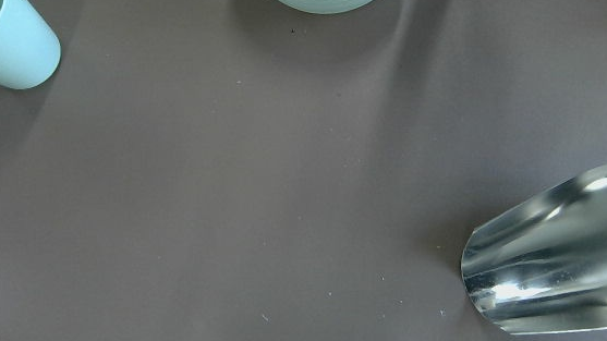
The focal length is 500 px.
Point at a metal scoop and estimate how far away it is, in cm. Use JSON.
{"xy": [574, 250], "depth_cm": 31.5}
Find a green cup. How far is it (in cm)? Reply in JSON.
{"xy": [8, 10], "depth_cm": 32.9}
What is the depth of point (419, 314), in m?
0.34
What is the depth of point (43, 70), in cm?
38.7
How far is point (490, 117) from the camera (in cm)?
36.7
